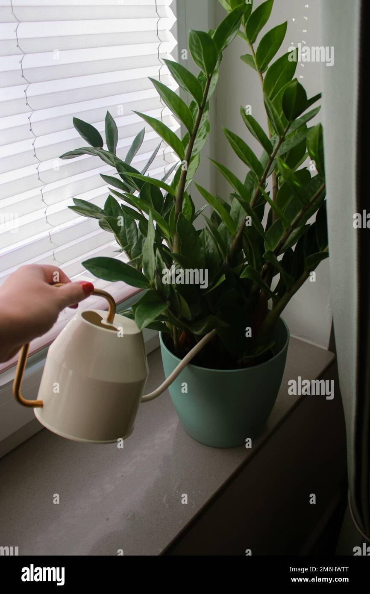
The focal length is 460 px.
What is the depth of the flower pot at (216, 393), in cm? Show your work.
Opposite edges: (160, 345), (288, 345)
Actual size ≈ 19.3 cm
Apparent size = 288 − 160 = 128 px
Depth = focal length × actual size / apparent size = 460 × 19.3 / 128 = 69.4 cm
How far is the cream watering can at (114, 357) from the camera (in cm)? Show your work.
Opposite edges: (13, 393), (214, 330)
Actual size ≈ 22.8 cm
Apparent size = √((214 − 13)² + (393 − 330)²) = 211 px
Depth = focal length × actual size / apparent size = 460 × 22.8 / 211 = 49.7 cm
